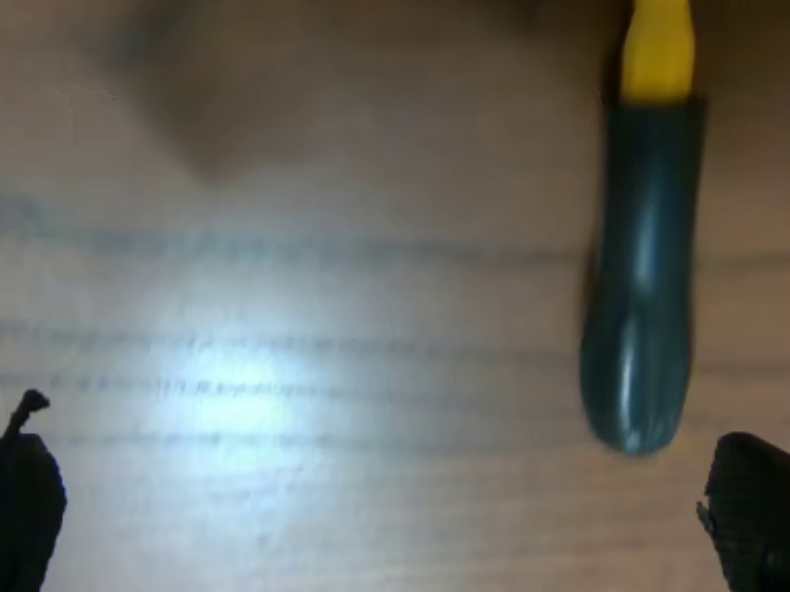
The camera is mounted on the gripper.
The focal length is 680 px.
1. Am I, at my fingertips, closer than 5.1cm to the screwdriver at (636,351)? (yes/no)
No
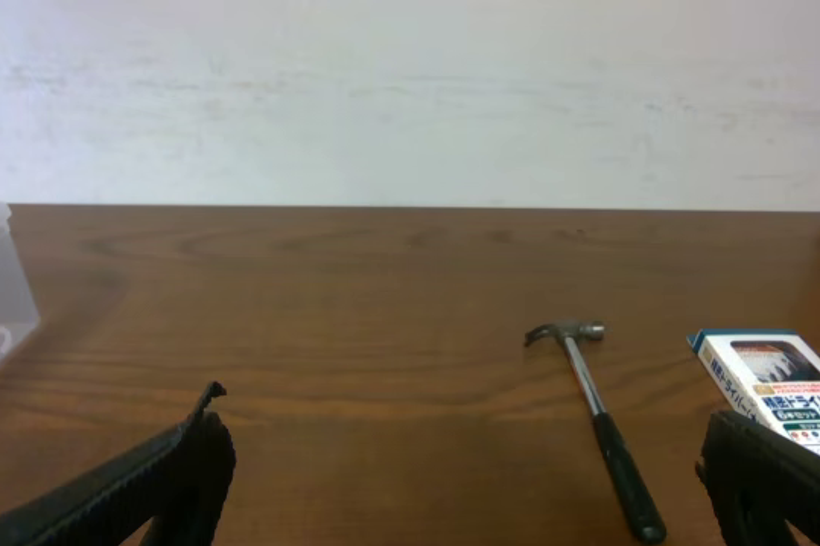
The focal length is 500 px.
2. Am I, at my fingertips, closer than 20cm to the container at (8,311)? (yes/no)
No
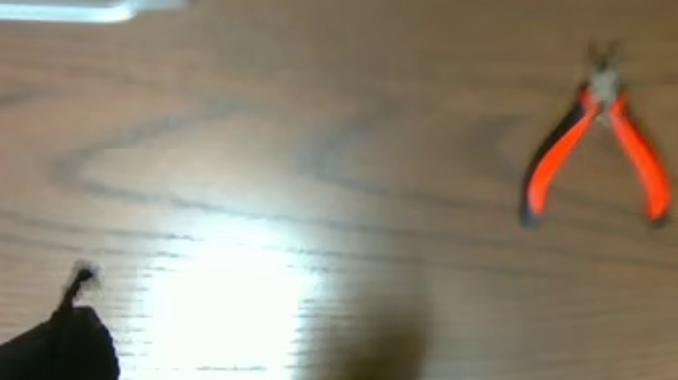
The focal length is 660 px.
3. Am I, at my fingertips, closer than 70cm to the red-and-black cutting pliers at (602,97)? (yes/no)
Yes
